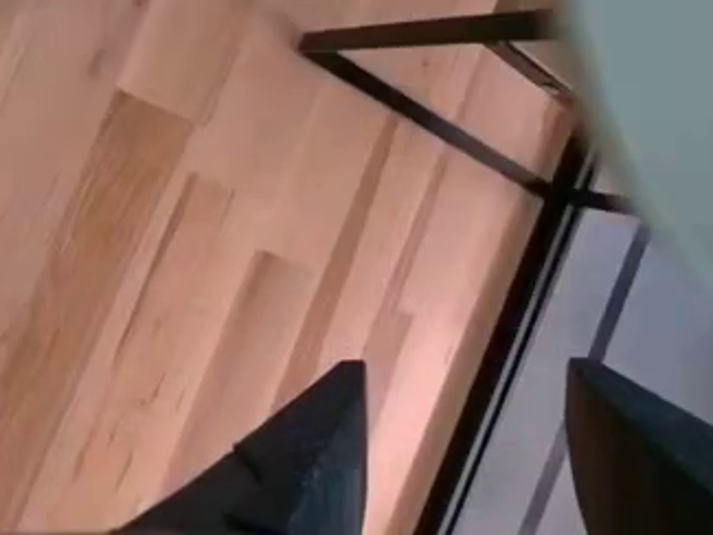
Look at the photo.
camera range to the surface at (426, 417): 45.6 cm
farther of the surface at (194, 501) and the surface at (687, 325): the surface at (687, 325)
the surface at (86, 492) depth from viewpoint: 34.6 cm
the surface at (681, 430) distance to camera: 7.7 cm
